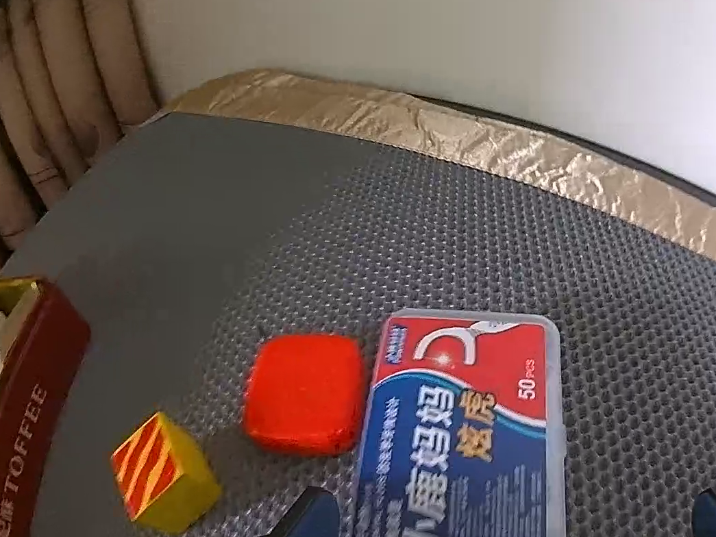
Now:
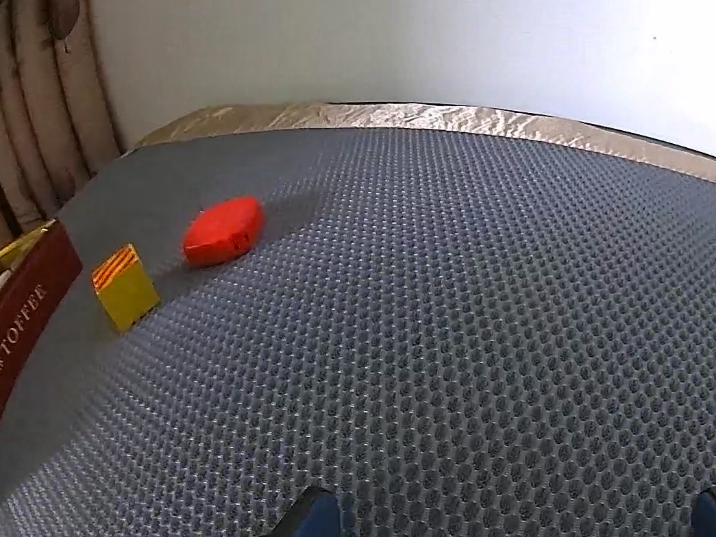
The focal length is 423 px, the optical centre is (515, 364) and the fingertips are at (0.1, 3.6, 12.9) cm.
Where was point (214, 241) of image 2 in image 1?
[298, 437]
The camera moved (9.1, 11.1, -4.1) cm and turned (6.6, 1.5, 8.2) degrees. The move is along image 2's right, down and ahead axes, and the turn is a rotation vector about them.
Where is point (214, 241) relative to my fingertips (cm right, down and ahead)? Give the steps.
In image 1: (298, 437)
Lens distortion: too large to triangulate
Depth by eye ~ 17.9 cm
Right of the camera ~ -16.3 cm
Down from the camera ~ -6.7 cm
Offset = (right, down, depth) - fingertips = (-16.3, -6.7, 17.9) - (0.1, 3.6, 12.9) = (-16.4, -10.3, 5.0) cm
Between the fingers? no
